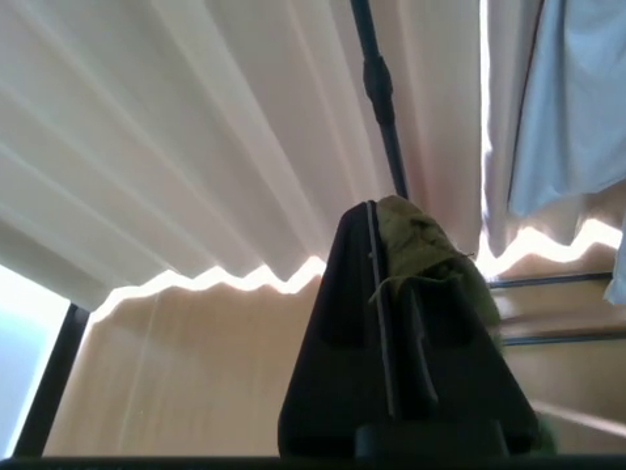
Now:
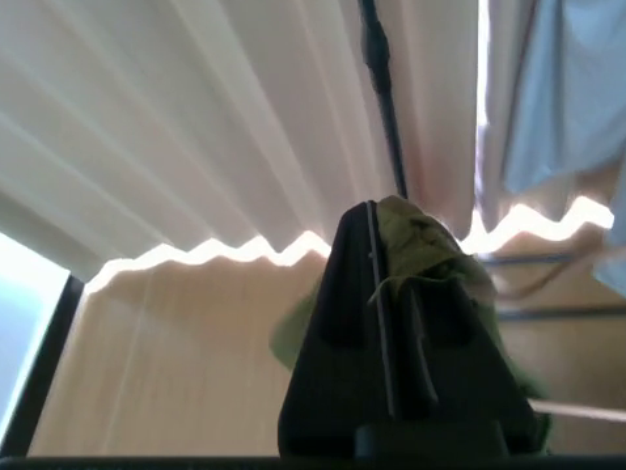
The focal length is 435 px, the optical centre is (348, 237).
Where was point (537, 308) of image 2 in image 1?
[548, 331]
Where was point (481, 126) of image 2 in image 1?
[485, 151]
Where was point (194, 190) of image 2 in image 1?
[197, 218]
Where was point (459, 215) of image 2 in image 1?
[465, 238]
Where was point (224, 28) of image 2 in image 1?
[225, 60]
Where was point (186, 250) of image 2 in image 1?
[191, 277]
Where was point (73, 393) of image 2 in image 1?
[77, 424]
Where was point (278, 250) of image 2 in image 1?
[283, 279]
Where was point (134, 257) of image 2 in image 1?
[139, 284]
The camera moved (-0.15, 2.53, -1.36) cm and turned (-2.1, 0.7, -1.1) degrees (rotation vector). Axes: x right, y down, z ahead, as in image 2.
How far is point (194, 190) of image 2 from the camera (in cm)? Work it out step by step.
Match in image 1: (197, 218)
Lens distortion: small
Without the rotation = (197, 218) rotated by (2.1, -0.7, 1.1) degrees = (191, 199)
Shift in y = 199 - 190 = 9 px, too small to triangulate
Depth: about 116.9 cm
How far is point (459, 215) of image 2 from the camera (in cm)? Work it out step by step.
Match in image 1: (465, 238)
Lens distortion: small
Without the rotation = (465, 238) rotated by (2.1, -0.7, 1.1) degrees = (459, 224)
Shift in y = 224 - 215 = 9 px, too small to triangulate
Depth: about 121.6 cm
